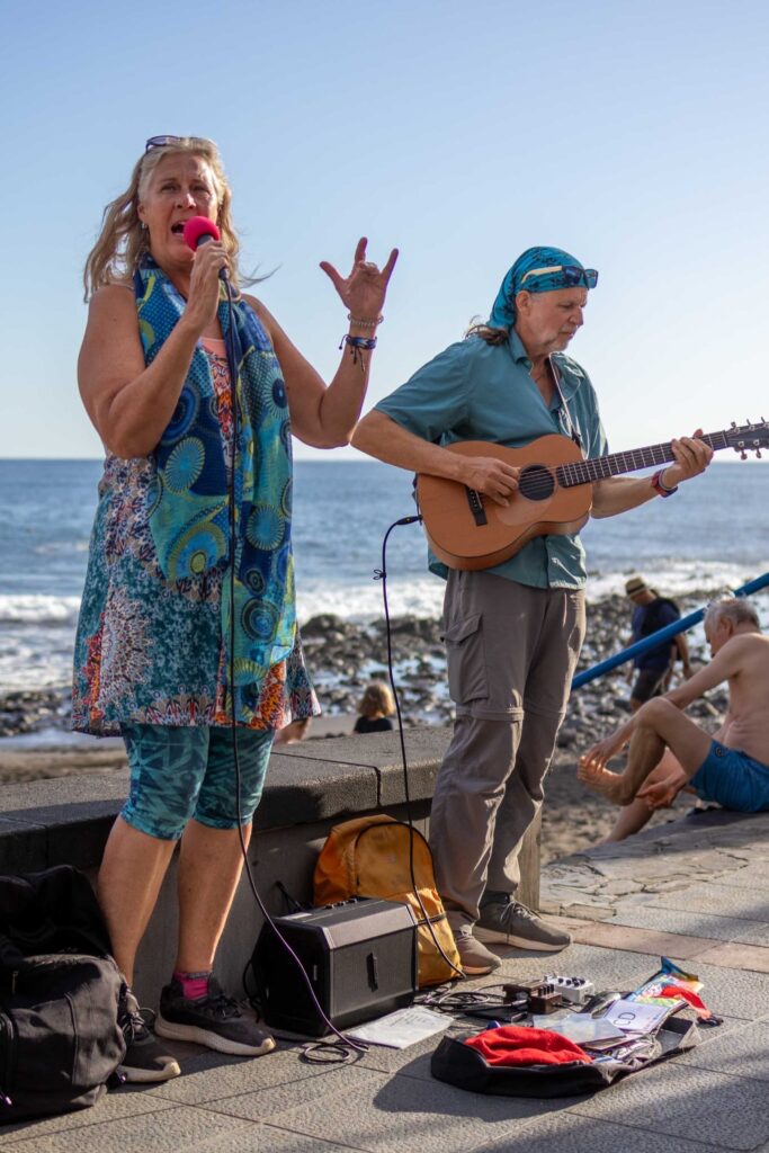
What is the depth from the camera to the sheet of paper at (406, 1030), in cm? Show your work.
Opposite edges: (346, 1034), (453, 1019)
Actual span parallel to the image plane ≈ 28.6 cm
Span in pixels = sqrt((453 - 346)^2 + (1034 - 1019)^2) = 108 px
Focal length ≈ 1420 px
Distance from the camera = focal length * actual span / span in pixels = 1420 * 28.6 / 108 = 376.0 cm
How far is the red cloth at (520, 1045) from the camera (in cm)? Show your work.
Opposite edges: (466, 1045), (580, 1046)
Actual span parallel to the image plane ≈ 27.0 cm
Span in pixels = sqrt((580 - 466)^2 + (1046 - 1045)^2) = 114 px
Distance from the camera = focal length * actual span / span in pixels = 1420 * 27.0 / 114 = 336.3 cm
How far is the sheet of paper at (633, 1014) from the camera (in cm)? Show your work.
Opposite edges: (602, 1015), (672, 1012)
Actual span parallel to the image plane ≈ 17.9 cm
Span in pixels = sqrt((672 - 602)^2 + (1015 - 1012)^2) = 70 px
Distance from the camera = focal length * actual span / span in pixels = 1420 * 17.9 / 70 = 363.1 cm
